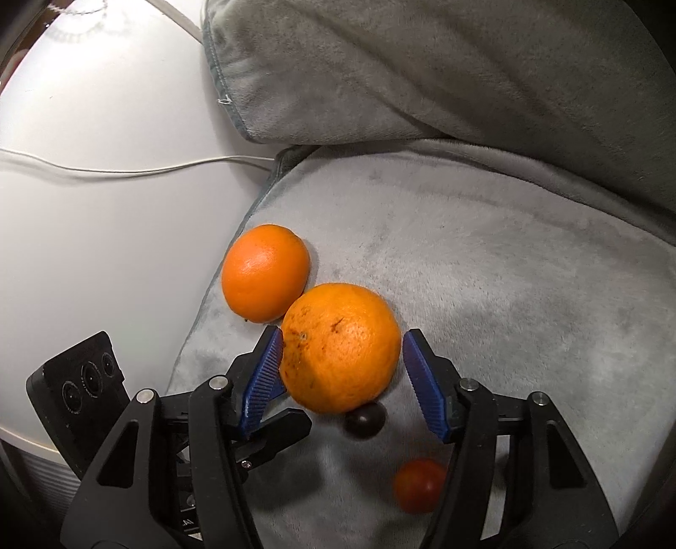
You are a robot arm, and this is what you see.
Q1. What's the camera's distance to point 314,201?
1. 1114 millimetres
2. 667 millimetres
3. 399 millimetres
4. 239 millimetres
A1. 4. 239 millimetres

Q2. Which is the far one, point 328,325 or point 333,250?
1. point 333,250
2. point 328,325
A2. 1. point 333,250

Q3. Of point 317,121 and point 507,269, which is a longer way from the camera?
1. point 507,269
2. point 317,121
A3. 2. point 317,121

